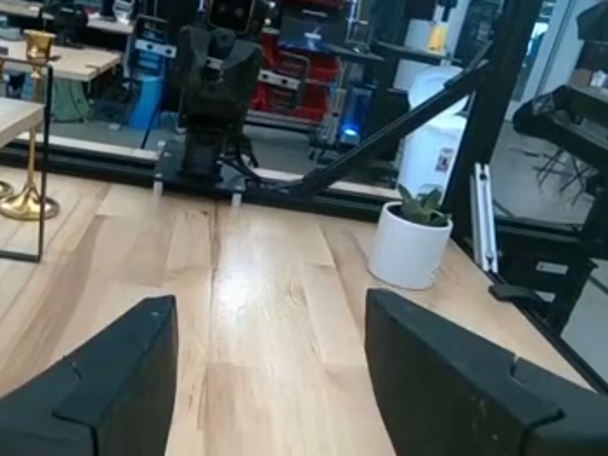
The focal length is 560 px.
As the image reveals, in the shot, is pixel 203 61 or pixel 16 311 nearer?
pixel 16 311

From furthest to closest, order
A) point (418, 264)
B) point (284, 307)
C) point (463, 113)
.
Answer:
point (463, 113) → point (418, 264) → point (284, 307)

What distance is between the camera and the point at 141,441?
2.93 inches

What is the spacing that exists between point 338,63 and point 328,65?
0.085 metres

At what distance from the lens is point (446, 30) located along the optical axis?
14.510ft

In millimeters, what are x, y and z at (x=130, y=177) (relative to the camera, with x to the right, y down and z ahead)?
(-238, -69, 743)

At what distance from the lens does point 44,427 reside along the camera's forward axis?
5.4 cm

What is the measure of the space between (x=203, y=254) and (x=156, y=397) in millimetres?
520

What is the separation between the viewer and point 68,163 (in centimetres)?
72.7

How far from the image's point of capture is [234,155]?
0.806 meters

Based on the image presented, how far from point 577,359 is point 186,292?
373 mm

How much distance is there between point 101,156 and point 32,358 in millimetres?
453

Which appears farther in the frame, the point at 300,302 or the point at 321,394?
the point at 300,302

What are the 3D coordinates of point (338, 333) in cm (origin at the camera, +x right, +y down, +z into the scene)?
(2.8, 9.4, 50.8)

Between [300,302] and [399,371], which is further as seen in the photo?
[300,302]

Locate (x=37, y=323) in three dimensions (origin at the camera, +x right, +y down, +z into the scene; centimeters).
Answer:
(-20.7, 7.4, 41.1)

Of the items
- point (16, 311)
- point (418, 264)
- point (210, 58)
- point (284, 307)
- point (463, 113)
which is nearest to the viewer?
point (16, 311)

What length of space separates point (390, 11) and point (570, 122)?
4.037 meters

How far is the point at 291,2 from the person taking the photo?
4.566 meters

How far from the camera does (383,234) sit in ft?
2.071

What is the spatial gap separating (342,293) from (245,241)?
136 mm

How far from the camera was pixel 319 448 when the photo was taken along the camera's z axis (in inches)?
14.51

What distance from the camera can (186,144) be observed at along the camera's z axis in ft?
2.465
